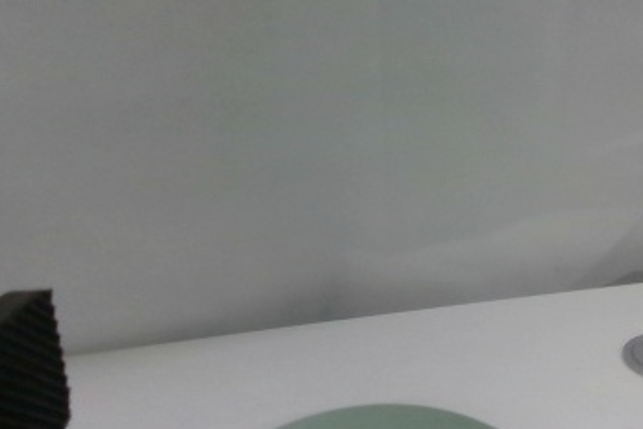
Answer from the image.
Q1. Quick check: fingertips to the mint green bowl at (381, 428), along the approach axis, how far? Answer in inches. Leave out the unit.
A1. 10.6

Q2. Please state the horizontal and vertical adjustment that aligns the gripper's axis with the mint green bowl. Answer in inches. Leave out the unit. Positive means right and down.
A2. -0.1, +9.4

